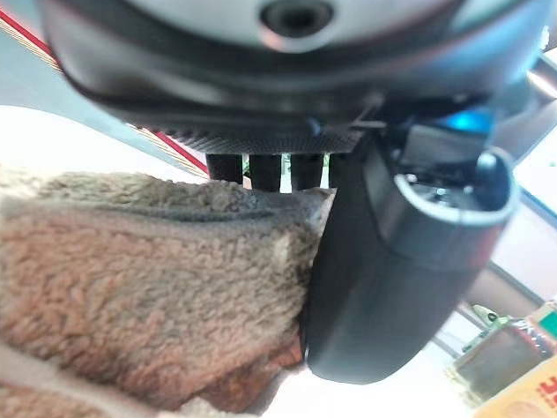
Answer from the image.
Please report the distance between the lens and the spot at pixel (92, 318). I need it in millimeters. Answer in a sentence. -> The camera is separated from the spot at pixel (92, 318) by 71 mm.
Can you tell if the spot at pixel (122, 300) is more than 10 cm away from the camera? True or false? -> False.
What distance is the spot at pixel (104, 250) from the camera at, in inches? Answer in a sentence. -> The camera sees the spot at pixel (104, 250) at a depth of 2.7 in.
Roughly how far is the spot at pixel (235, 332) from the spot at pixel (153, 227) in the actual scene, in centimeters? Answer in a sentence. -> The direct distance between the spot at pixel (235, 332) and the spot at pixel (153, 227) works out to 3.8 cm.
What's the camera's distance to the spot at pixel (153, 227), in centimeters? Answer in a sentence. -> The distance from the camera to the spot at pixel (153, 227) is 7.2 cm.
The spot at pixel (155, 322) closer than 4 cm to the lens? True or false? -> False.
